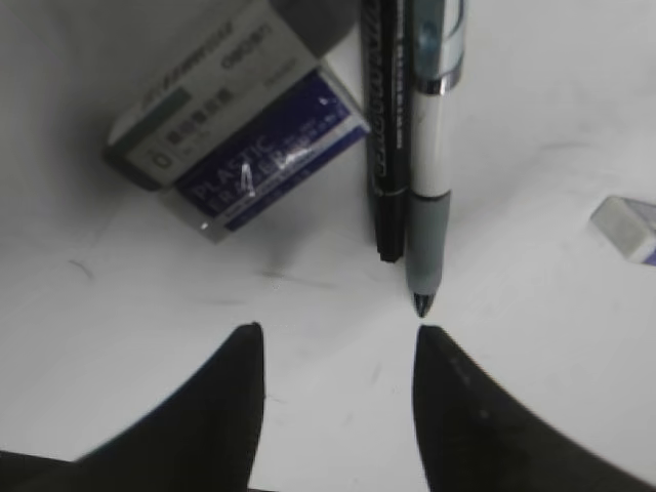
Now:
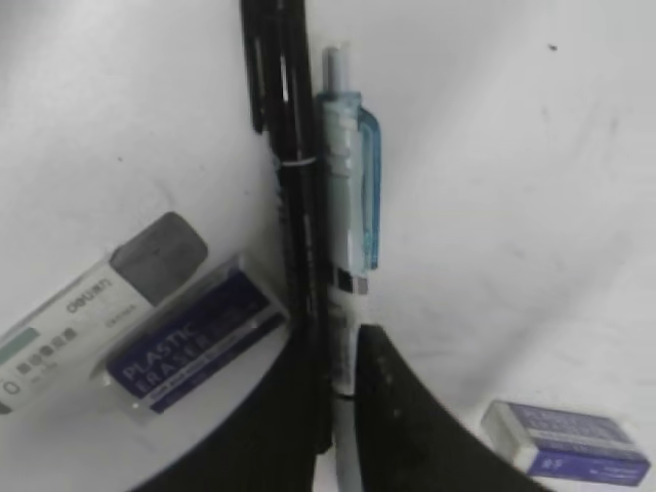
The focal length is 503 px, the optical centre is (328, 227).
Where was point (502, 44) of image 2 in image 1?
out of view
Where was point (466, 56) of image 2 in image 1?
out of view
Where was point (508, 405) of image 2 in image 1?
[624, 201]
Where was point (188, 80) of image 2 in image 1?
out of view
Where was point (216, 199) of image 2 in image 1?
out of view
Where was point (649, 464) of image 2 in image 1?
out of view
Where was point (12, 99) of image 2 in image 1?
out of view
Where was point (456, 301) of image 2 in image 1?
[611, 84]
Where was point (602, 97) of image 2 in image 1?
out of view
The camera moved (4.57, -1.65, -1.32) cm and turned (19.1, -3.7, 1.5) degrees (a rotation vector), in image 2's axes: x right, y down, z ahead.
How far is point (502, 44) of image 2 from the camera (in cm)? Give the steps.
Same point in image 1: out of view, so can't triangulate
Estimated depth ≈ 12.4 cm
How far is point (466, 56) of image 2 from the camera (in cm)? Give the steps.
Same point in image 1: out of view, so can't triangulate
Estimated depth ≈ 12.3 cm
